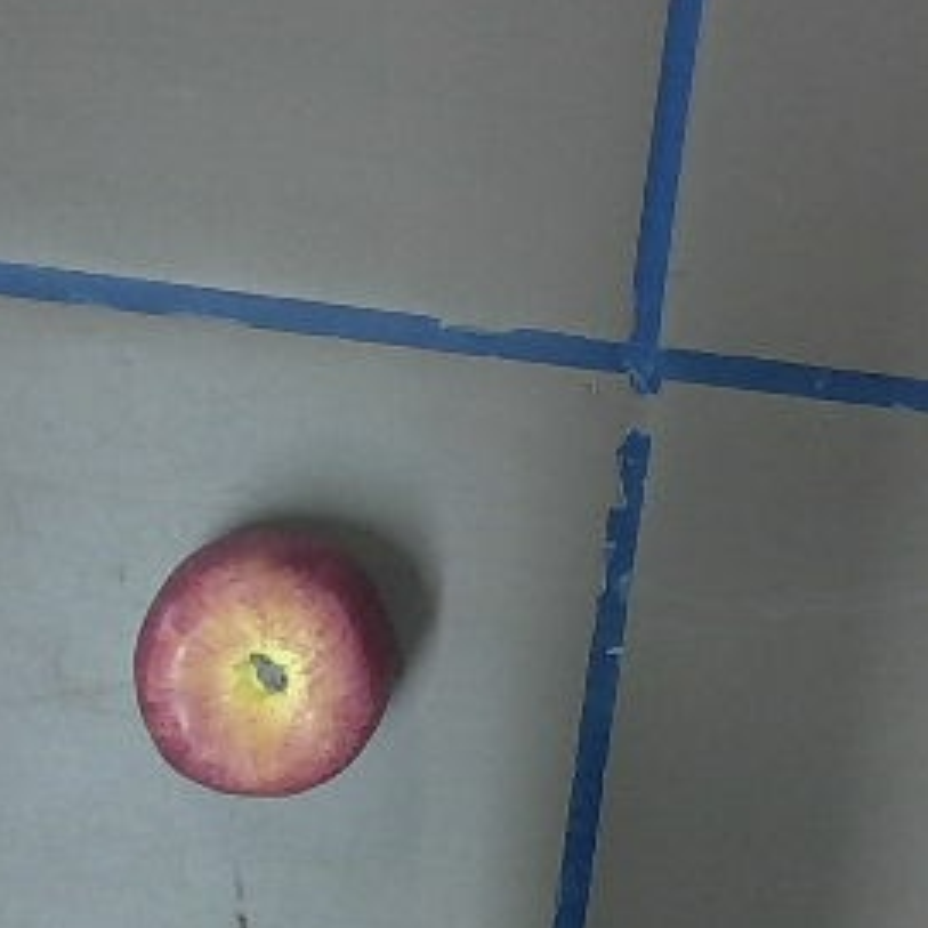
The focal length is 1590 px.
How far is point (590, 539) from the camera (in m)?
0.492
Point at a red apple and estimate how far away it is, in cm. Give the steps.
Pixel: (268, 655)
Edges: (265, 529), (265, 792)
Size in the image = 792 - 529 = 263 px
True size ≈ 7.3 cm
Depth = focal length * true size / size in the image = 1590 * 7.3 / 263 = 44.1 cm
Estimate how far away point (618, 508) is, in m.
0.491
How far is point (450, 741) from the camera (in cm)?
49.8
